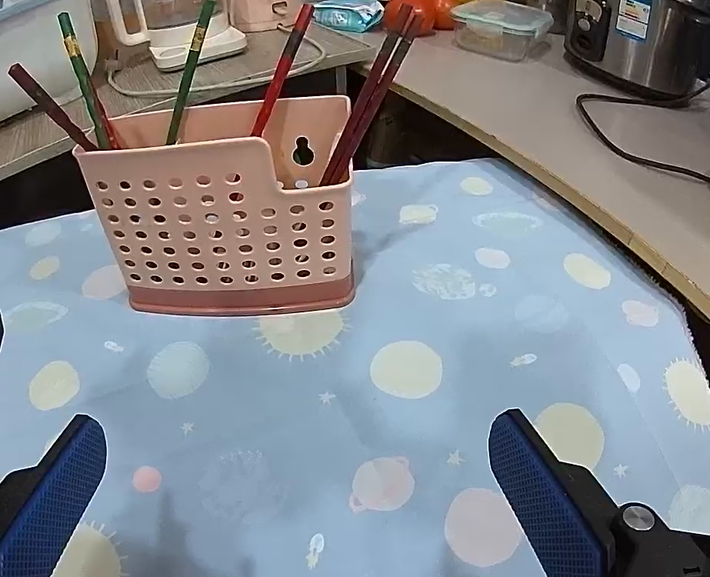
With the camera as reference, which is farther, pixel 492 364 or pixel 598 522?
pixel 492 364

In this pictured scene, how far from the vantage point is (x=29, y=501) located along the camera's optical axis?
63mm

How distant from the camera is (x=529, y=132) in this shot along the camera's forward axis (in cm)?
50.6

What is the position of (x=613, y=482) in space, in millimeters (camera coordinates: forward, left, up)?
(255, -169, -122)

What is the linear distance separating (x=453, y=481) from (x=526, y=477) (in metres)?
0.194

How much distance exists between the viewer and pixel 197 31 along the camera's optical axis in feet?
0.898

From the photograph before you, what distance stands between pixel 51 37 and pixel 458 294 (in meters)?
0.591

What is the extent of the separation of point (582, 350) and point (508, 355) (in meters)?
0.062

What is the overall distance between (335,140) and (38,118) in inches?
19.43

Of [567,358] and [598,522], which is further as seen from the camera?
[567,358]

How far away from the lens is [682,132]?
0.541 metres

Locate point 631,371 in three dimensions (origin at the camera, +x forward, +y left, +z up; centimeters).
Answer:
(31.5, -21.2, -6.2)

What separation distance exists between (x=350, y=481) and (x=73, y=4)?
0.650 meters

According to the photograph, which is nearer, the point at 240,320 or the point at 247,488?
the point at 247,488

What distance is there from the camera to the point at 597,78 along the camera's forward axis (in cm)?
64.8

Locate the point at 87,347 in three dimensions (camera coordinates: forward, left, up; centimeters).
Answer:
(33.5, 21.1, -4.8)

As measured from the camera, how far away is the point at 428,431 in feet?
0.951

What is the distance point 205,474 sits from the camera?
0.267 m

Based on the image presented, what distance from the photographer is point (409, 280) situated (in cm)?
38.7

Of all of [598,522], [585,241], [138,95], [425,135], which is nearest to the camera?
[598,522]

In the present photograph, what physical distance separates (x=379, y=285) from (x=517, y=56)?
524mm

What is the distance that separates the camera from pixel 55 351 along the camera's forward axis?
1.085 feet

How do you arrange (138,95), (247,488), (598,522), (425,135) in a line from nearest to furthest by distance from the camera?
1. (598,522)
2. (247,488)
3. (138,95)
4. (425,135)
